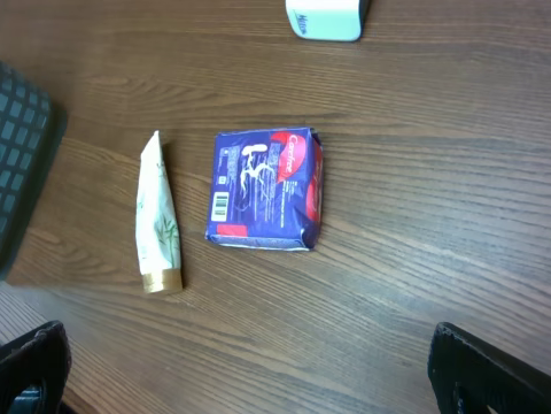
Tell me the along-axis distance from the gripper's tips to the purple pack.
28.1cm
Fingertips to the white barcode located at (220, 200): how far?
33.1cm
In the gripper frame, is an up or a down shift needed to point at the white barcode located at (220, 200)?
down
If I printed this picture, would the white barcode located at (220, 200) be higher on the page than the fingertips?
yes
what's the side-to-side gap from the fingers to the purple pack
right by 1.7cm
